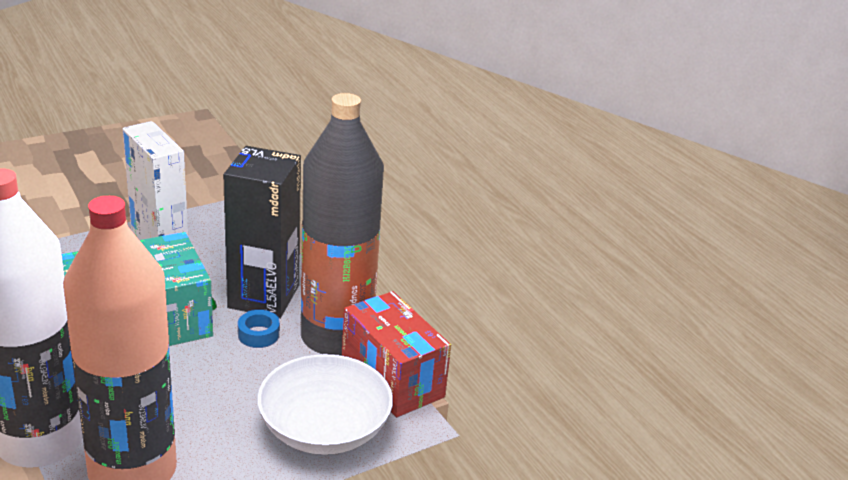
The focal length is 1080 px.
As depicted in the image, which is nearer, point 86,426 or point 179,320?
point 86,426

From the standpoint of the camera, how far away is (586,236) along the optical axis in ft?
10.80

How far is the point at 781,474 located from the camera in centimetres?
249.0

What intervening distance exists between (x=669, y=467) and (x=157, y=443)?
1.69m

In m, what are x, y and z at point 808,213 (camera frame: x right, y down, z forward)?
(1.247, -0.086, 3.511)

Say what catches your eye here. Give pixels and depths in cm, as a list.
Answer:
- box [262,229]: 125.6 cm
- bottle [339,225]: 117.0 cm

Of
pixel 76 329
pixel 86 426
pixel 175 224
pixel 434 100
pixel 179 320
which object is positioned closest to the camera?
pixel 76 329

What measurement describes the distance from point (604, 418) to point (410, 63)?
206.9 centimetres

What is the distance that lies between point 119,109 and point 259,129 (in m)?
0.50

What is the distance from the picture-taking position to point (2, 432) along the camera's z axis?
1.07 meters

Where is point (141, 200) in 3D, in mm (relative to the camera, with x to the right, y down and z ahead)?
(-350, -49, 1342)

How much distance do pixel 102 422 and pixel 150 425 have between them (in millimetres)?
44

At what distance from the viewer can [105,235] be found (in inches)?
36.57

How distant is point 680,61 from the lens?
12.411ft

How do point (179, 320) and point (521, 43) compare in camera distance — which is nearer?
point (179, 320)

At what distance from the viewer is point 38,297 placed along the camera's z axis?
98.9cm

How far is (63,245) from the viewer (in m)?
1.42

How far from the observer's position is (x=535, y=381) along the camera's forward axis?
2.70 metres
